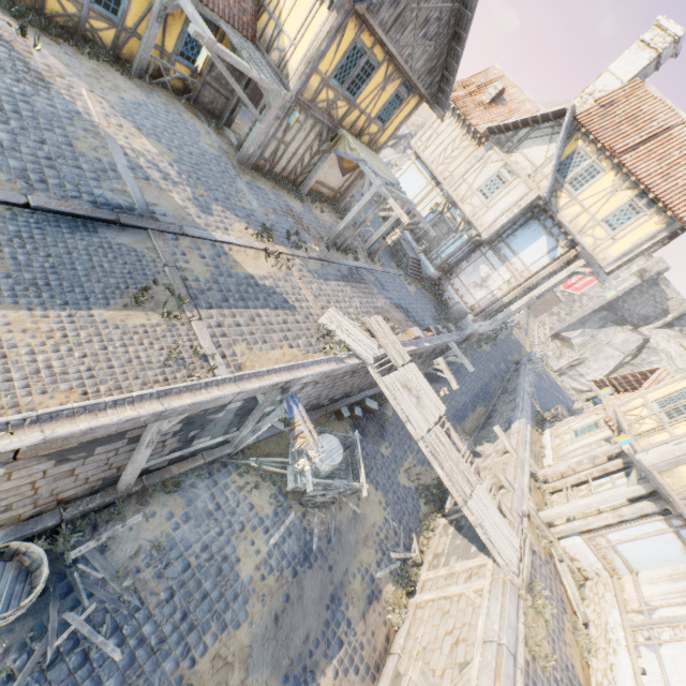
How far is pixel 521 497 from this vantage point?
12289mm

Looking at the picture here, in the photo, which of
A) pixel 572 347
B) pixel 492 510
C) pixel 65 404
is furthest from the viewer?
pixel 572 347

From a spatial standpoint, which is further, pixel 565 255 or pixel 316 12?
pixel 565 255

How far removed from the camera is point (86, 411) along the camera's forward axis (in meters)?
4.76

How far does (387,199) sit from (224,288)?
749 centimetres

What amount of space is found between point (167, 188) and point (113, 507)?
25.1 ft

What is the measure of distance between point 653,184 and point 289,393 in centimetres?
1718

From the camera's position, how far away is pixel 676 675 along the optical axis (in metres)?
8.28

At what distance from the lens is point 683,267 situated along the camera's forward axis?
67812mm

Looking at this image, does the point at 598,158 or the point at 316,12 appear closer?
the point at 316,12

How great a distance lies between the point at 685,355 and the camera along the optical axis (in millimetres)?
41188

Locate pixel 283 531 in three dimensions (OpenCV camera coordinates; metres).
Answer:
(-1.61, 5.08, 9.27)

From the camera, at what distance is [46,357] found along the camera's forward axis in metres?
4.87

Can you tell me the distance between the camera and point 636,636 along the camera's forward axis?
950 cm

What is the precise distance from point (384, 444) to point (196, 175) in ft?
38.9

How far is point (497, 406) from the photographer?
2184 cm

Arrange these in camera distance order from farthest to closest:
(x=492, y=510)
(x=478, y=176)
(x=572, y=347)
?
(x=572, y=347)
(x=478, y=176)
(x=492, y=510)

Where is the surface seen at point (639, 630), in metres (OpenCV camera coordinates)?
(8.30, 8.06, 9.60)

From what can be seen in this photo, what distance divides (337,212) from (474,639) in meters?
16.2

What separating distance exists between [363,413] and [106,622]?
10.2 m

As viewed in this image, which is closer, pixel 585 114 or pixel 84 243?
pixel 84 243

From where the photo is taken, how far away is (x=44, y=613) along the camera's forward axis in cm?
567

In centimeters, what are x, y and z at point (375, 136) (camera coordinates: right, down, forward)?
(142, -895, 1488)
